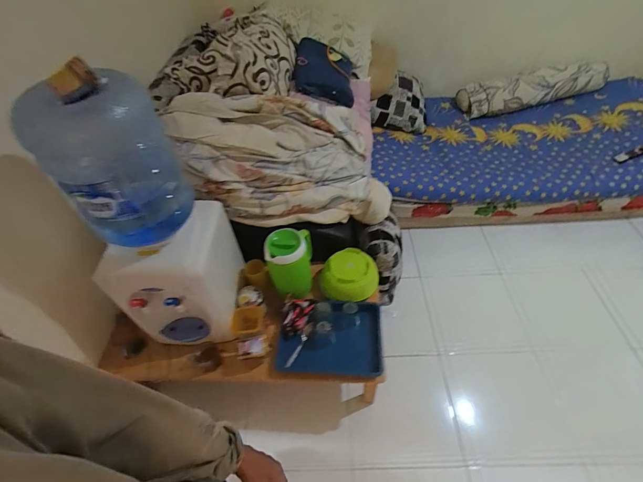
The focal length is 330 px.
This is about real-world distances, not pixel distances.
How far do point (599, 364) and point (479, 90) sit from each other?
1.550m

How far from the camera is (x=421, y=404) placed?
1.293 m

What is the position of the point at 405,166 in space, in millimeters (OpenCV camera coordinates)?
(433, -384, 1718)

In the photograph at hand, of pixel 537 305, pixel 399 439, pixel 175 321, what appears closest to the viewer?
pixel 175 321

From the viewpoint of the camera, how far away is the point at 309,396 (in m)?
1.364

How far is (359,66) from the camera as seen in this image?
1.742m

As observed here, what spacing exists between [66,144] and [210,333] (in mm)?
694

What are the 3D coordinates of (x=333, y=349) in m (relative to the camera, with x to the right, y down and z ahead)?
(0.042, 0.369, 1.125)

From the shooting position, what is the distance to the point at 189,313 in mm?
1076

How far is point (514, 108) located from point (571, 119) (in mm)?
312

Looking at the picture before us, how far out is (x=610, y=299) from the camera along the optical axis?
1.540m

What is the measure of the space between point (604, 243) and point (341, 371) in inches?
61.79

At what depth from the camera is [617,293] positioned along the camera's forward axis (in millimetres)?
1556

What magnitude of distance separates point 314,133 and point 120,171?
2.377ft

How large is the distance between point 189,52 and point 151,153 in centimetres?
111.7

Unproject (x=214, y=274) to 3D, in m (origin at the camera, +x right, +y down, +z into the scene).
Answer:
(-0.324, 0.101, 1.002)

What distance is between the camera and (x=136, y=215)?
78.2cm

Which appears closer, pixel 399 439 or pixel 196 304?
pixel 196 304

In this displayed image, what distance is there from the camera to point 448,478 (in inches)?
44.92

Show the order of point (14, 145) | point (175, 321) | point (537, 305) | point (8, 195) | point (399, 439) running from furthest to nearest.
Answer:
point (537, 305)
point (399, 439)
point (175, 321)
point (8, 195)
point (14, 145)

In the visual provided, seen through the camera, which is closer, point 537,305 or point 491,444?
point 491,444

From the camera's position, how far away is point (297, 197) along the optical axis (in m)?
1.136

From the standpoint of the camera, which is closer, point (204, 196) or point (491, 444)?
point (204, 196)
